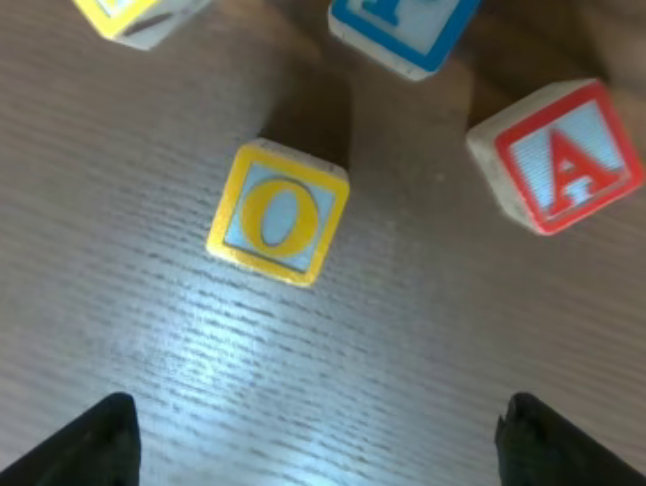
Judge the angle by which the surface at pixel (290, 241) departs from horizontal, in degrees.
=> 0 deg.
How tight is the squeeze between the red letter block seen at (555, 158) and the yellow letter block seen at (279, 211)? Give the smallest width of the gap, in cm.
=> 3.5cm.
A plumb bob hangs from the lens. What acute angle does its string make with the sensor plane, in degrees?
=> 77 deg.
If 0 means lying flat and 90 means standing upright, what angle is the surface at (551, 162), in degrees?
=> 1 deg.
